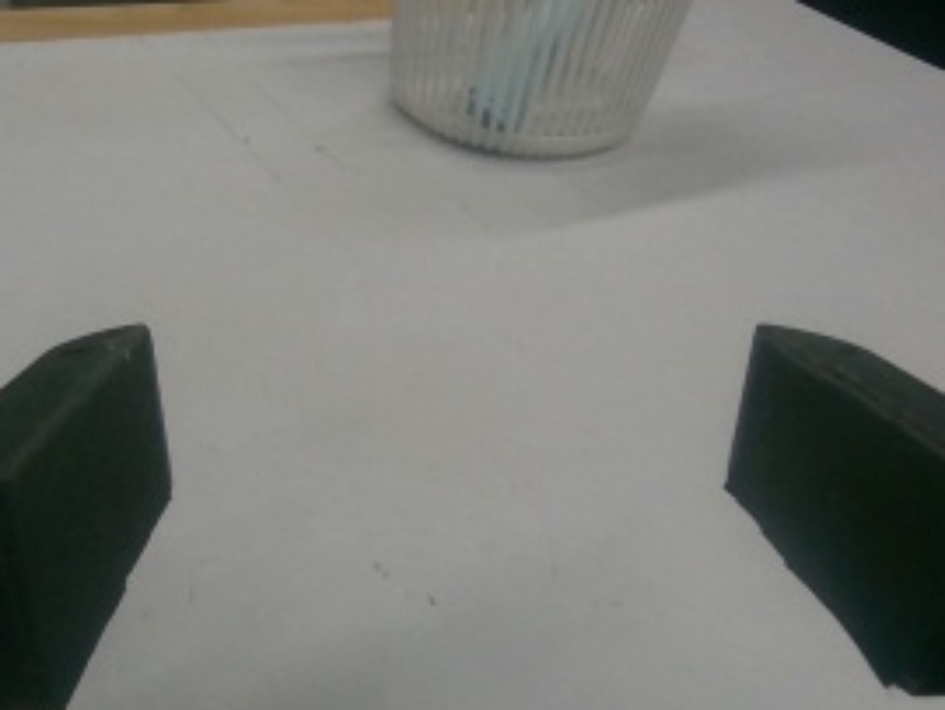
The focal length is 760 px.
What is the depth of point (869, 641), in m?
0.082
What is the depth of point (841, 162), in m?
0.404
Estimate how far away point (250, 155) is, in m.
0.306
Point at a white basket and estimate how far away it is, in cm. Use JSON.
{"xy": [523, 75], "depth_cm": 31.0}
